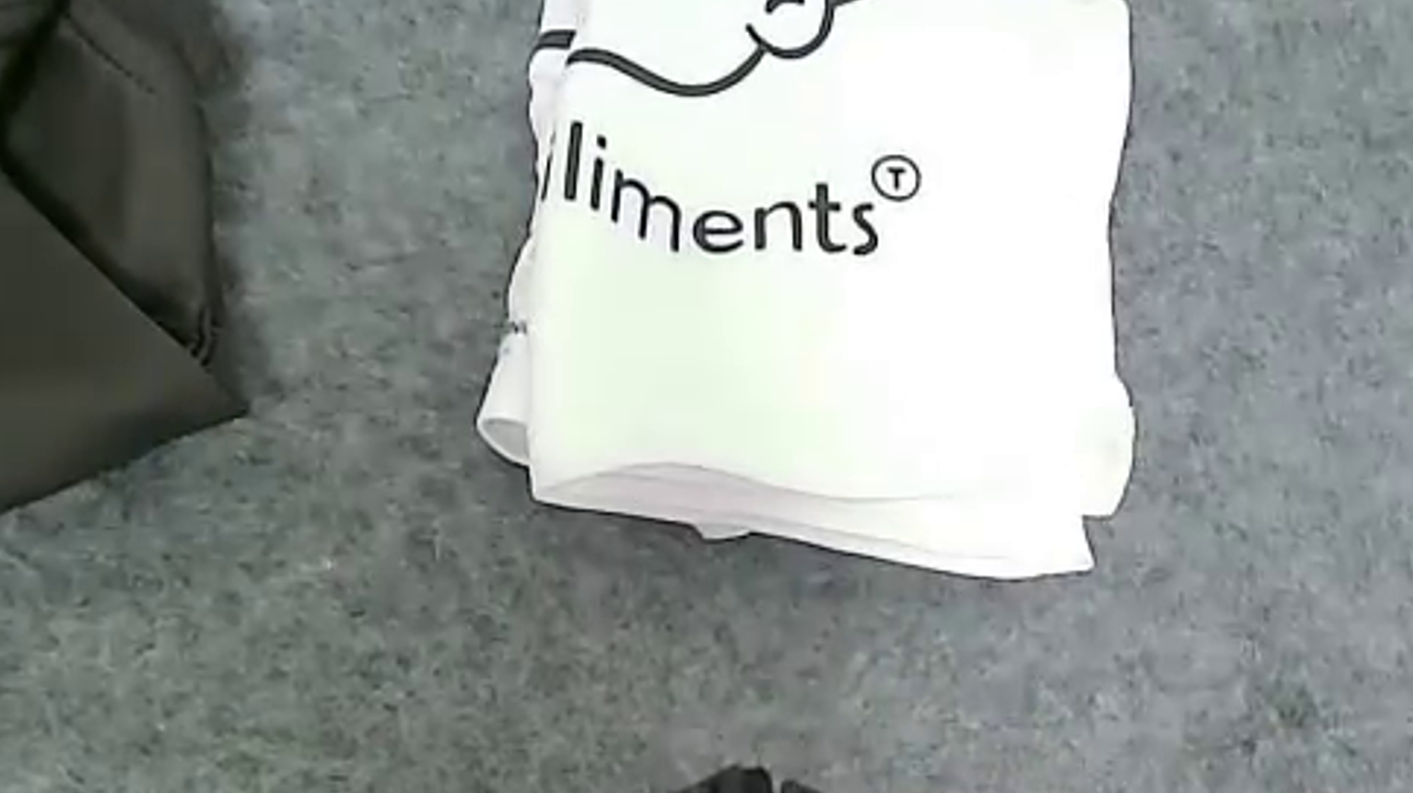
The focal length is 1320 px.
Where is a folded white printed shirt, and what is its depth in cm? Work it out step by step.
Location: (843, 302)
Edge pixels: (536, 190), (1113, 270)
Size in the image = √((1113 − 536)² + (270 − 190)²) = 583 px
Actual size ≈ 14.1 cm
Distance = focal length × actual size ÷ size in the image = 1320 × 14.1 ÷ 583 = 31.9 cm
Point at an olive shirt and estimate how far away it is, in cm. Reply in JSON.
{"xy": [36, 215], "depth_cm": 25.3}
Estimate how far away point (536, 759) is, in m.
0.283
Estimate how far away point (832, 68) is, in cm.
32.9
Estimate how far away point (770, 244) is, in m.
0.305
